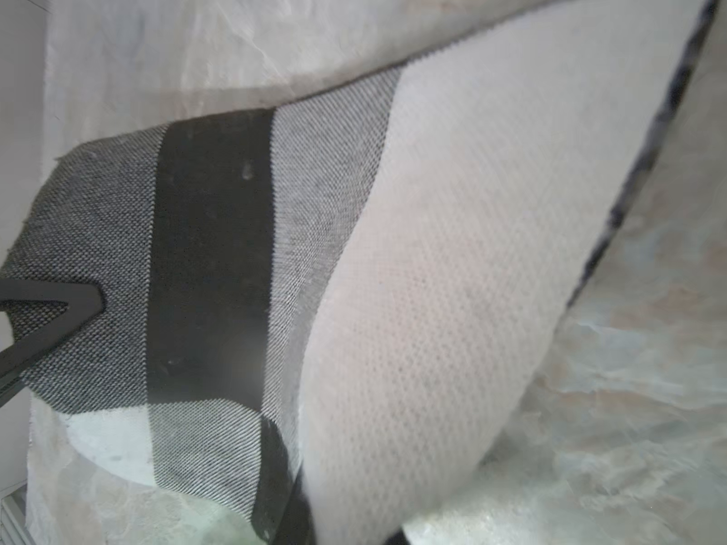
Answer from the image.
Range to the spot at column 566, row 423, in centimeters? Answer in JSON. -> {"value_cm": 13.8}
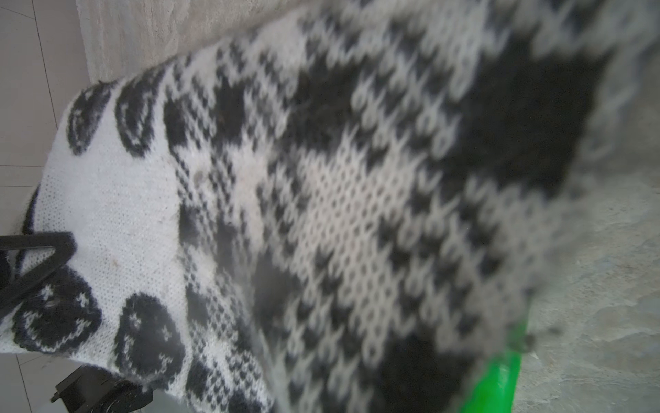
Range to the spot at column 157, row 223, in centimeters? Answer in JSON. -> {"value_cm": 12.6}
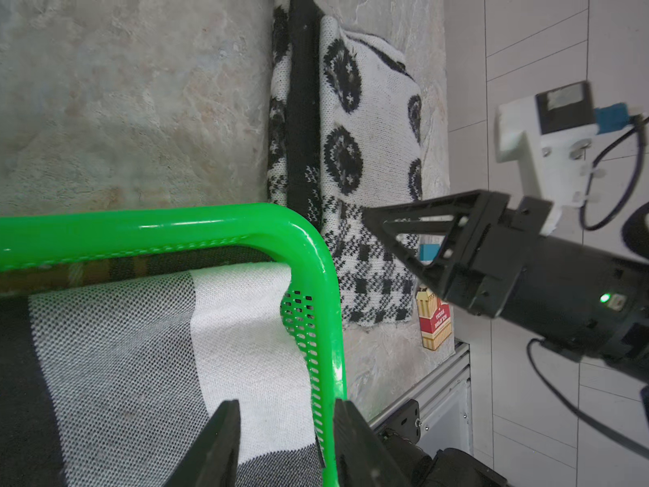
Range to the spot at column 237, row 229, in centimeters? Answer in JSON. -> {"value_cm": 15.7}
